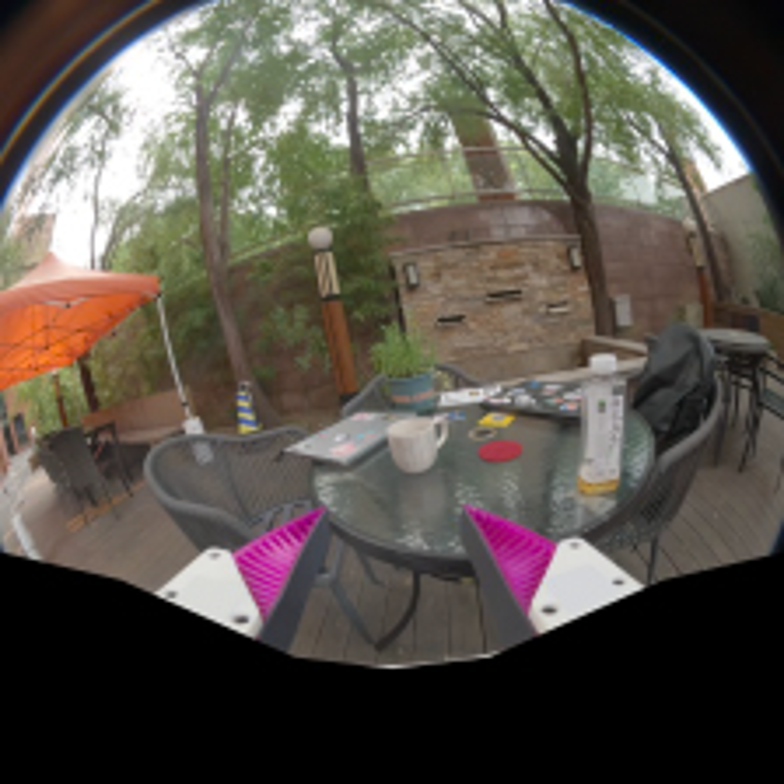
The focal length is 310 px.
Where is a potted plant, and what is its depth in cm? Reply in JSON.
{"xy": [407, 362], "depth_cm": 88.3}
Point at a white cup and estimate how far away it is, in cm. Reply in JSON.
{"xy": [414, 446], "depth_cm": 53.0}
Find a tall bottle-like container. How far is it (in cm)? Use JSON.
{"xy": [603, 393], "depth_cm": 34.7}
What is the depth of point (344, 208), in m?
2.960
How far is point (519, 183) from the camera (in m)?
3.023
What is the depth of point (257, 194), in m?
2.885
